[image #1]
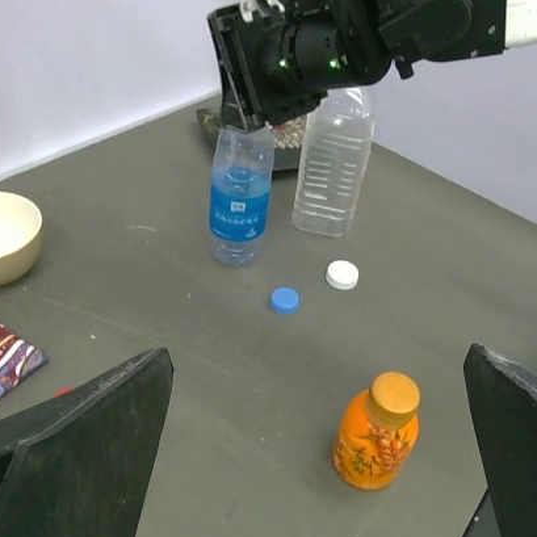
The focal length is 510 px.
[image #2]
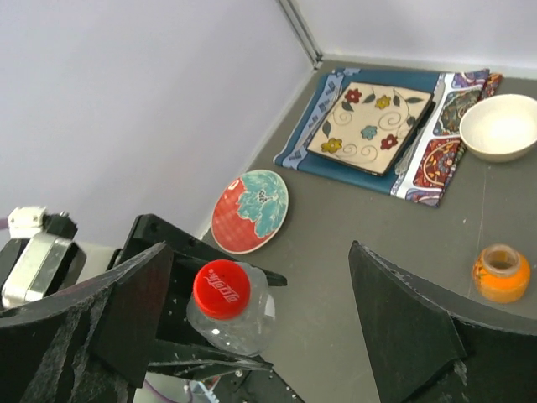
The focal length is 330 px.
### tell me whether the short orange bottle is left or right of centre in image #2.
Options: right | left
right

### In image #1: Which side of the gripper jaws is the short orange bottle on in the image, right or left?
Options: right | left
right

